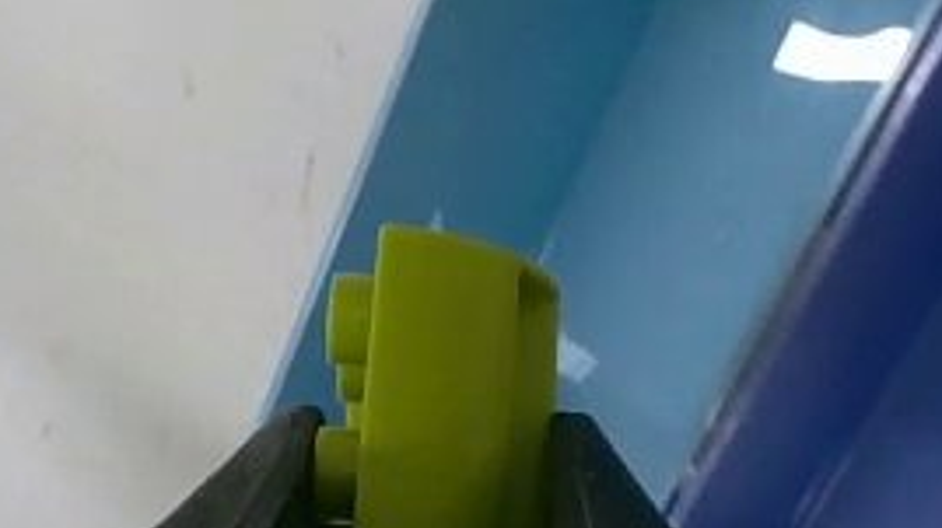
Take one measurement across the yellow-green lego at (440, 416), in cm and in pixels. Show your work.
Physical size ~ 2.0 cm
Opposite edges: (347, 410), (549, 423)
Apparent size = sqrt((549 - 347)**2 + (423 - 410)**2) = 202 px
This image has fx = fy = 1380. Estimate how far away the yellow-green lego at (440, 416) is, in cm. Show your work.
Depth = focal length * physical size / apparent size = 1380 * 2.0 / 202 = 13.7 cm
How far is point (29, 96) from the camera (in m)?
0.390
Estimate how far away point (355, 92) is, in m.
0.318
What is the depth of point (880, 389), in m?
0.248
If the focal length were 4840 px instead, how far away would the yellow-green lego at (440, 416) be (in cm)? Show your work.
Depth = focal length * physical size / apparent size = 4840 * 2.0 / 202 = 47.9 cm
